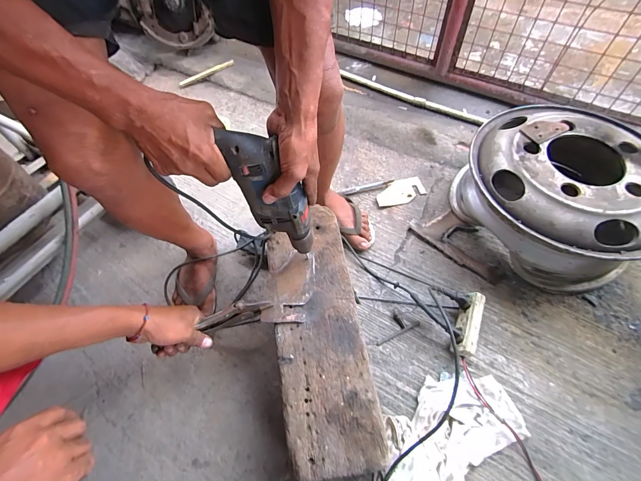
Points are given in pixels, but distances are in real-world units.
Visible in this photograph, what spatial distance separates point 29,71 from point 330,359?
51.0cm

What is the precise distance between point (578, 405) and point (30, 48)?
0.955 metres

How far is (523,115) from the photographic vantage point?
774mm

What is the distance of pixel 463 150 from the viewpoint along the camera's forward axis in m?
0.987

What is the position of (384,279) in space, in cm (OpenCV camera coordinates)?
(15.7, 9.5, 77.3)

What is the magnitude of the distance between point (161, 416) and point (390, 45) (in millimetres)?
1437

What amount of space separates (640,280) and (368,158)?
2.487 ft

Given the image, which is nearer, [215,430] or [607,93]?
[215,430]

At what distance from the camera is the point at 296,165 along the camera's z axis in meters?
0.384

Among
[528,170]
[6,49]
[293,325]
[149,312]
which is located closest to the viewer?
[6,49]

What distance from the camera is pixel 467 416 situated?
1.943 feet

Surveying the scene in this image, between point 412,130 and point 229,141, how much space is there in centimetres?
81.0

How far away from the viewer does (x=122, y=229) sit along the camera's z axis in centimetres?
91.0

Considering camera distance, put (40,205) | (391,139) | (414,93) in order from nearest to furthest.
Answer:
(40,205) < (391,139) < (414,93)

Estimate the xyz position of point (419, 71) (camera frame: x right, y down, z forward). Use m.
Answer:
(0.390, -0.668, 1.239)

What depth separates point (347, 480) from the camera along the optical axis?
1.836ft

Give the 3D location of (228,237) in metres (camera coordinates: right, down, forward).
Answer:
(-0.253, -0.007, 0.862)

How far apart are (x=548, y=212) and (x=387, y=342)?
0.417 metres

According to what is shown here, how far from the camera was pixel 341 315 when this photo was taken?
1.847 ft

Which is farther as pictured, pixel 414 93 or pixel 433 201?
pixel 414 93

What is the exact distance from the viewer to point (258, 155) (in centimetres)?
39.8

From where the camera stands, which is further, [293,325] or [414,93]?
[414,93]

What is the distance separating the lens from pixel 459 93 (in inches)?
46.20
